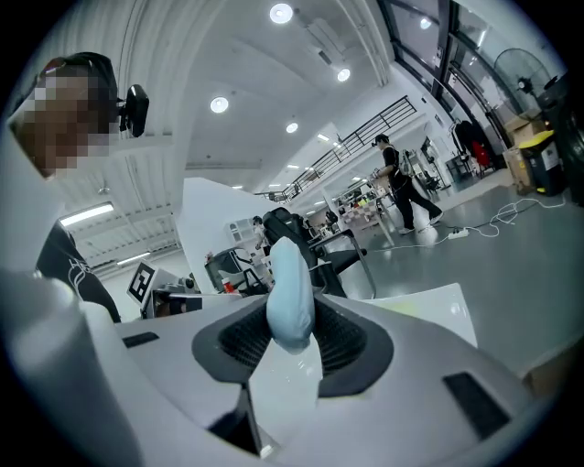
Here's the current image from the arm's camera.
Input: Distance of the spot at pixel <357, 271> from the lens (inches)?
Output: 69 in
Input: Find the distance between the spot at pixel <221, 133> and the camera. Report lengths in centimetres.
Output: 458 cm
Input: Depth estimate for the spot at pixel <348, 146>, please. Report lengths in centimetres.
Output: 538 cm
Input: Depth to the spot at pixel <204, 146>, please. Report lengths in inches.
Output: 190 in
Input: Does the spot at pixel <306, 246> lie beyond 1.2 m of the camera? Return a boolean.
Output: False
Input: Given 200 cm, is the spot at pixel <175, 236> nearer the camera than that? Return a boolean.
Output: False
